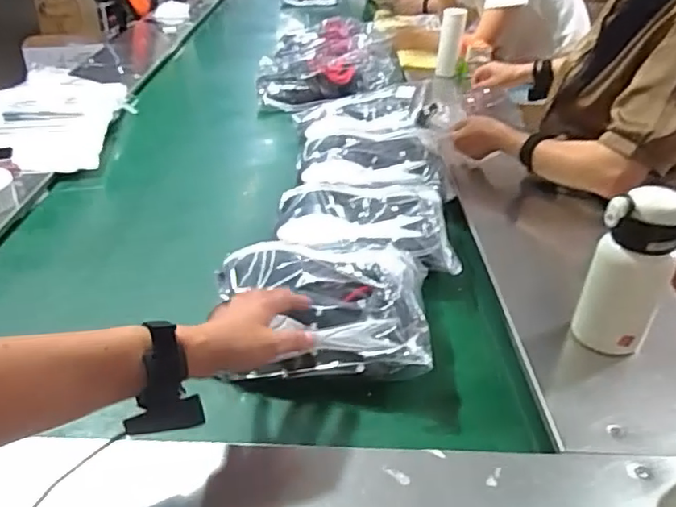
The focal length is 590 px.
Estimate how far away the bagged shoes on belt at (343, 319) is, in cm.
75.4
